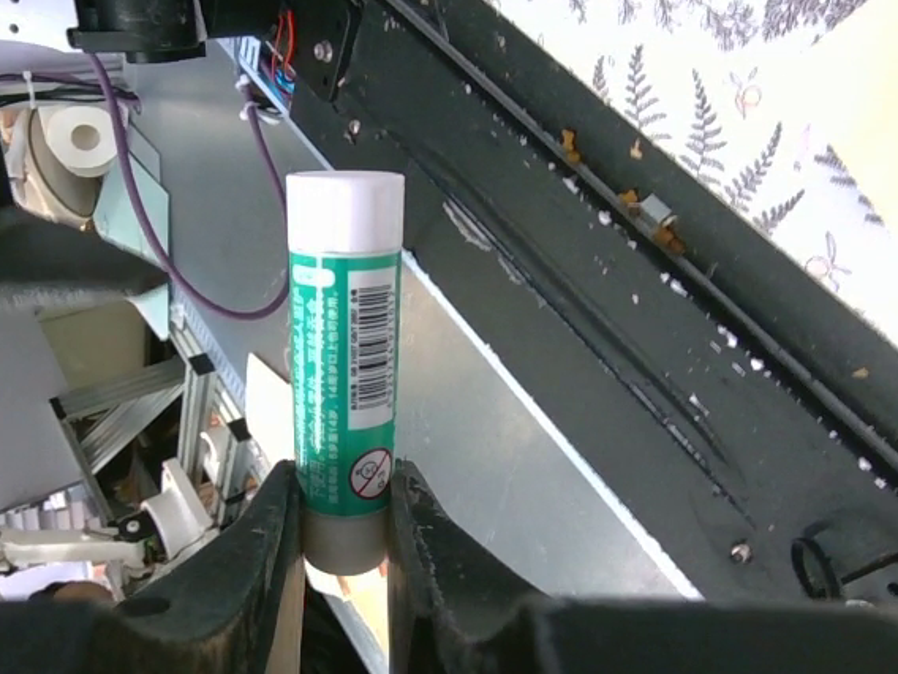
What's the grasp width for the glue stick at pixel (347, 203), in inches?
0.7 in
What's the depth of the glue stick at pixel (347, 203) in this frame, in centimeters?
10.7 cm
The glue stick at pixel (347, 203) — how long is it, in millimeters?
74 mm
